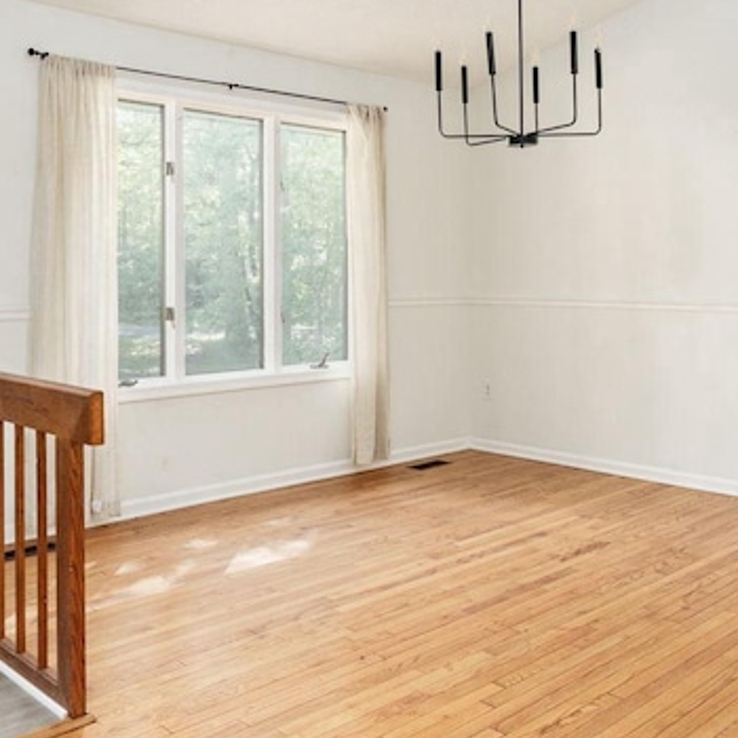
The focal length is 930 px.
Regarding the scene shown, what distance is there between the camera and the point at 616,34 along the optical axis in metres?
5.15

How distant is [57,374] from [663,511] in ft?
9.61

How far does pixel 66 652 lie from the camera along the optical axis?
2.65m

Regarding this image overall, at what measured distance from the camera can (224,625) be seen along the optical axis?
3322 mm

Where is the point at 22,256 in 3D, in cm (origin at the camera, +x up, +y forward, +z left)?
(52, 431, 155)

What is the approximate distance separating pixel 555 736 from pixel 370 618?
0.99m

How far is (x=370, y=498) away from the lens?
5.02m

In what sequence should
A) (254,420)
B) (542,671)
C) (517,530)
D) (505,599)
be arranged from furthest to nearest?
(254,420), (517,530), (505,599), (542,671)

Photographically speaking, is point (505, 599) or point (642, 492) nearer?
point (505, 599)

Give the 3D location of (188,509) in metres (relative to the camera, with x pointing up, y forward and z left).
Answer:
(-0.69, 4.90, 0.90)

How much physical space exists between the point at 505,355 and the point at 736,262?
1772mm

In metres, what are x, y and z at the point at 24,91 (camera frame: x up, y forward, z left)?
(1.26, 4.25, 1.55)

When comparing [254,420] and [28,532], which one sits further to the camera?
[254,420]

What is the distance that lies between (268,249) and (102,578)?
6.71ft

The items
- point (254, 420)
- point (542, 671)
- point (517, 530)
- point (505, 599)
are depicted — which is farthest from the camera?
point (254, 420)

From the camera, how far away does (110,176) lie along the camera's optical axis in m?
4.43

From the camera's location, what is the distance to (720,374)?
15.8 feet

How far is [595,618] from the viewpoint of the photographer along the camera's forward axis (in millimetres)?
3241

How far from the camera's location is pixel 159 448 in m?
4.84

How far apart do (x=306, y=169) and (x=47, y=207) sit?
5.17 ft

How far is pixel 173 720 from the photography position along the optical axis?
105 inches

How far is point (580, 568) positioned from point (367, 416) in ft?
6.74
